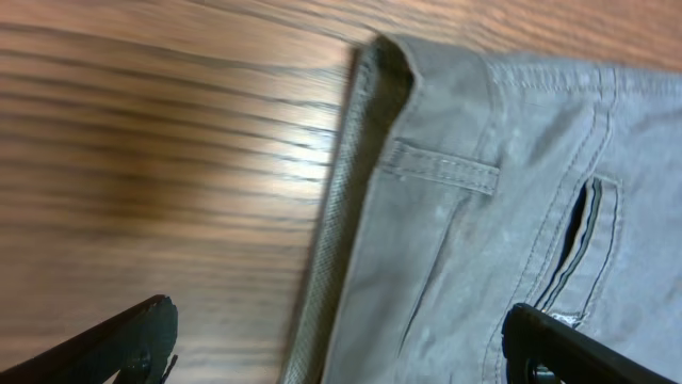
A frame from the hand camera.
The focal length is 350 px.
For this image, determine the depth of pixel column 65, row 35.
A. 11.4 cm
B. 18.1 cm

A.

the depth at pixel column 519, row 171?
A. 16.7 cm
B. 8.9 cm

A.

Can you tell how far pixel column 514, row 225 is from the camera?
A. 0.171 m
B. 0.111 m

A.

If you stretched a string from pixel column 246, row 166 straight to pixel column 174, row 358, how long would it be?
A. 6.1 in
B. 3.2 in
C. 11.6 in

B.

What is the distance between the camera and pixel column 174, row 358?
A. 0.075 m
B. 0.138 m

B.

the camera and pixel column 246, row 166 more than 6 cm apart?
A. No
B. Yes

B.

